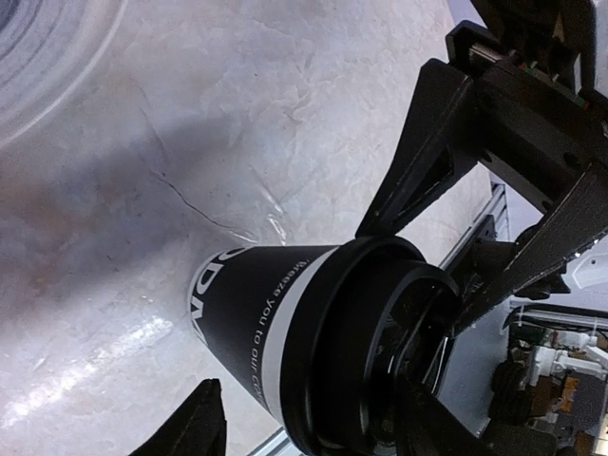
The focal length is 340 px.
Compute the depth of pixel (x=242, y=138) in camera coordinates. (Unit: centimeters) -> around 19.9 cm
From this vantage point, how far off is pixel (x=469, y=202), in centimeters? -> around 44.2 cm
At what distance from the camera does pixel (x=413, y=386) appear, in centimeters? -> around 8.3 cm
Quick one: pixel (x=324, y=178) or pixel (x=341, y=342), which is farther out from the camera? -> pixel (x=324, y=178)
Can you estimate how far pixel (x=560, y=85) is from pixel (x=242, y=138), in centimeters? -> around 17.0 cm
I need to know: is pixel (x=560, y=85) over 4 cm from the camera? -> yep
